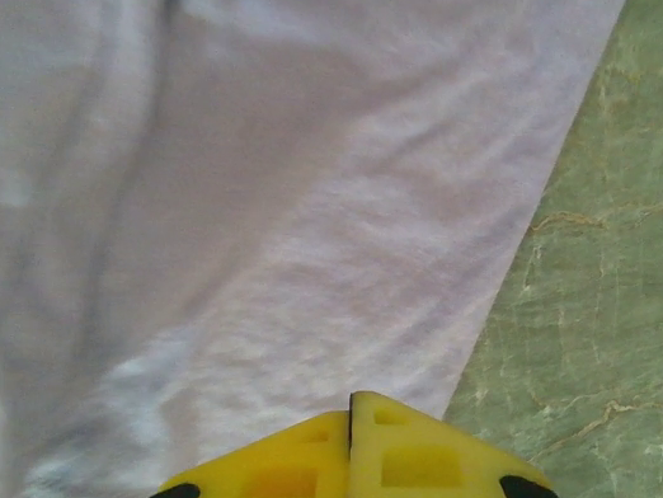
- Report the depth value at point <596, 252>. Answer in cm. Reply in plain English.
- The camera sees point <596, 252> at a depth of 19 cm.
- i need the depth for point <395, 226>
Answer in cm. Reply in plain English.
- The range from the camera to point <395, 226> is 17 cm.
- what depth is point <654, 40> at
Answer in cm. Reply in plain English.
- The range from the camera to point <654, 40> is 17 cm.
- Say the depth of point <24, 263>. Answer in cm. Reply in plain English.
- The camera sees point <24, 263> at a depth of 14 cm.
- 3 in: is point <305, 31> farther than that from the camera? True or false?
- True.
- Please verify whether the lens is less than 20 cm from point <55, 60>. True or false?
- True.
